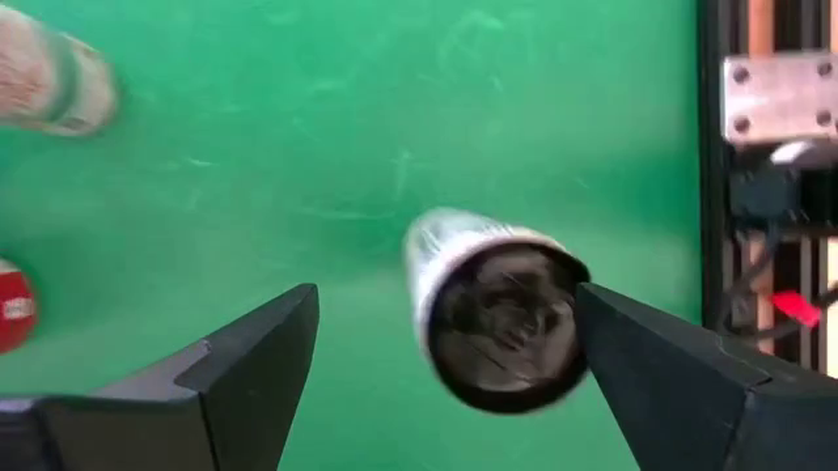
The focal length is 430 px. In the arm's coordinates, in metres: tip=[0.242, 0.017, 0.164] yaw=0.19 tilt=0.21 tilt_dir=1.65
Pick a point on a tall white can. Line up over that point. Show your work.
Tall white can: pixel (498, 321)
Going straight down, the gripper lands at: (427, 227)
Offset right in the picture ≈ 0.014 m
Offset up in the picture ≈ -0.009 m
Picture right, in the arm's axes = (cos(yaw), sin(yaw)) = (cos(0.19), sin(0.19)) = (0.982, 0.189)
Picture up, in the arm's axes = (-sin(yaw), cos(yaw)) = (-0.189, 0.982)
Move = offset right × picture right + offset up × picture up = 0.014 × (0.982, 0.189) + (-0.009) × (-0.189, 0.982) = (0.015, -0.006) m
New position = tip + move = (0.242, 0.017) + (0.015, -0.006) = (0.257, 0.011) m
Length of the move = √(0.015² + (-0.006)²) = 0.016 m
Lined up to begin with (within 0.02 m)? 0.016 < 0.02, so yes
